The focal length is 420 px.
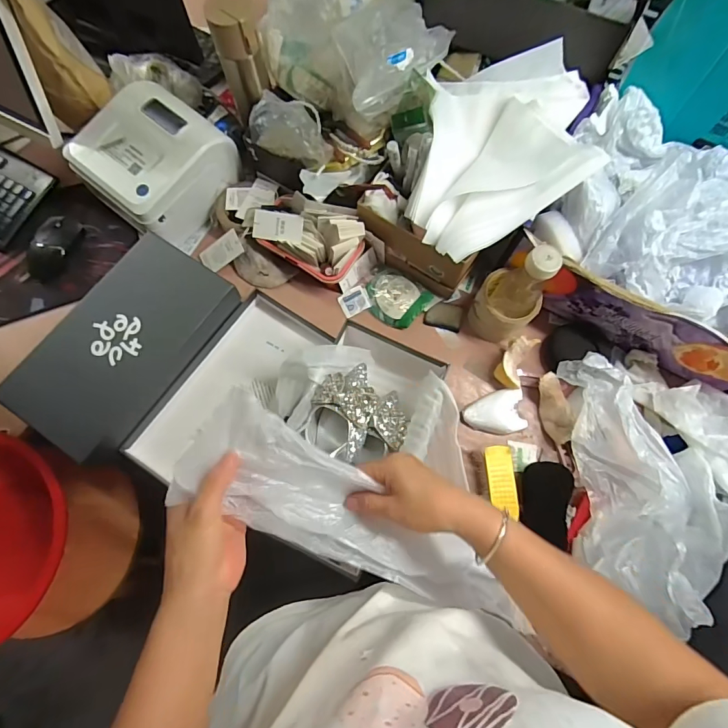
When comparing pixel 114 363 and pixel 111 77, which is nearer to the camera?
pixel 114 363

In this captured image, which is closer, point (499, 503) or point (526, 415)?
point (499, 503)

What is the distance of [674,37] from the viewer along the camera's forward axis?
0.541 metres

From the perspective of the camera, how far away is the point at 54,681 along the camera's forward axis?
1066mm

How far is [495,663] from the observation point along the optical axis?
1.012 feet

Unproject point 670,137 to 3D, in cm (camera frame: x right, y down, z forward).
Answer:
(45.7, -33.8, 63.0)

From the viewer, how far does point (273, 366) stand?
65.5cm

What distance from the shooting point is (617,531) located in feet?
1.796

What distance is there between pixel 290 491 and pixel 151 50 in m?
0.822

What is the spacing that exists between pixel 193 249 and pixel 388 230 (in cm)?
33.5

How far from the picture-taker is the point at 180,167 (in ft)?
1.994

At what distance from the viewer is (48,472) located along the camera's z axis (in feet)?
1.920

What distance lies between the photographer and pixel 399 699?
26.7cm

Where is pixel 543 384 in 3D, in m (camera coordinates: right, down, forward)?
(0.263, 0.030, 0.619)

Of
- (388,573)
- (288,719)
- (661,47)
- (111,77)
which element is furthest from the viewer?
(111,77)

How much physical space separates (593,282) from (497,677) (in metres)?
0.463

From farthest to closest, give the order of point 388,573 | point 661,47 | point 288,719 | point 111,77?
point 111,77
point 661,47
point 388,573
point 288,719

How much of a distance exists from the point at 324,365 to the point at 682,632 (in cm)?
48.9

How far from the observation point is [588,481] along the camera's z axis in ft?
1.885

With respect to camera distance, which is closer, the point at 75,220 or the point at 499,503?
the point at 499,503

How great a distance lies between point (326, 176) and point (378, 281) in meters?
0.176

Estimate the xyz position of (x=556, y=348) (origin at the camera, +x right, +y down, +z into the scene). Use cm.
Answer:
(28.7, -2.4, 62.8)

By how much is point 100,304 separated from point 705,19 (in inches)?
33.16
